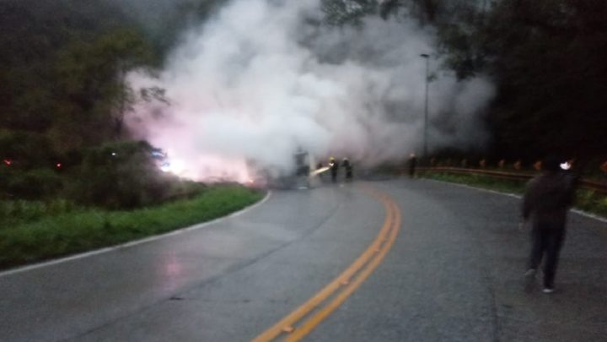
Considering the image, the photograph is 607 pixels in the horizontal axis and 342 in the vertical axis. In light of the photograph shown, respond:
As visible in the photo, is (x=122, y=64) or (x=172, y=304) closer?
(x=172, y=304)

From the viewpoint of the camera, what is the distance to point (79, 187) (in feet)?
78.5

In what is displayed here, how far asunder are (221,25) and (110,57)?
1431 cm

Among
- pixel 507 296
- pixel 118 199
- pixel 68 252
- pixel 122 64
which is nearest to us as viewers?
pixel 507 296

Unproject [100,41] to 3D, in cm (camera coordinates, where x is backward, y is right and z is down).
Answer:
(-4369, -1162, -739)

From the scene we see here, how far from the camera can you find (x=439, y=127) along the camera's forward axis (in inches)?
2117

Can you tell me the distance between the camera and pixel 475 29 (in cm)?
3547

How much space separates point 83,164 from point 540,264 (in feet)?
57.5

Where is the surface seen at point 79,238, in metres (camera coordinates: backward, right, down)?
(-12.95, -3.80, 1.15)

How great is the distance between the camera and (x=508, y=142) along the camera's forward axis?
47.7 meters

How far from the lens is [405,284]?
32.1 ft

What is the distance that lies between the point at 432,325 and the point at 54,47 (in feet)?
144

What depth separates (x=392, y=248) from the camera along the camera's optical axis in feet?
43.4

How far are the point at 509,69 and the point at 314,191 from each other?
15016 millimetres

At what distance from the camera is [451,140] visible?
5506cm

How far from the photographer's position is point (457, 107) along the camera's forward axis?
5109 centimetres

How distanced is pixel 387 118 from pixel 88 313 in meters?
39.0

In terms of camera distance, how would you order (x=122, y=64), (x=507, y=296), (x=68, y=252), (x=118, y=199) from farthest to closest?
1. (x=122, y=64)
2. (x=118, y=199)
3. (x=68, y=252)
4. (x=507, y=296)

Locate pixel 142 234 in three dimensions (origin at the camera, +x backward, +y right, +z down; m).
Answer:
(-14.64, -3.08, 1.21)

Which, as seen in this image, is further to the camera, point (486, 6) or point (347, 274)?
point (486, 6)

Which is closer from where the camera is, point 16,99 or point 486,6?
point 486,6

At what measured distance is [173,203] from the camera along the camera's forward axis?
74.6 ft

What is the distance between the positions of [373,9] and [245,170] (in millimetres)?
15541
